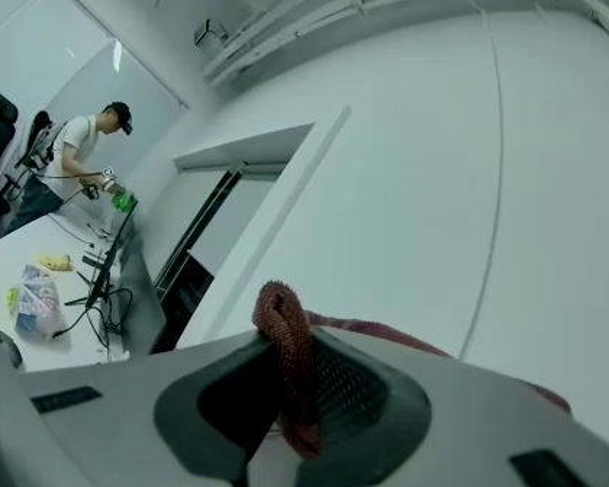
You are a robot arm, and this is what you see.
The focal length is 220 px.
> Need to know how much deeper the spot at (186, 55) is than the spot at (357, 257). Measure in metres.
Around 1.402 m deeper.
> Could you check which is nearer to the camera, the spot at (486, 307) or the spot at (376, 45)?
That's the spot at (486, 307).
> How far from the camera would you say the spot at (205, 147) is? Measure in metres.
Around 1.482 m.
> Give me the range from the camera to the spot at (360, 361). Measure in metres.
It's 0.077 m away.
> Would you say the spot at (177, 265) lies more than 2.4 m from where the camera is? True or false?
False.
> Q: distance between the spot at (360, 361) and the spot at (186, 55)? Measure in metres.
Best guess: 3.126 m.
> need distance the spot at (357, 257) to the spot at (486, 307)
Measure in metres.
I get 0.232 m.
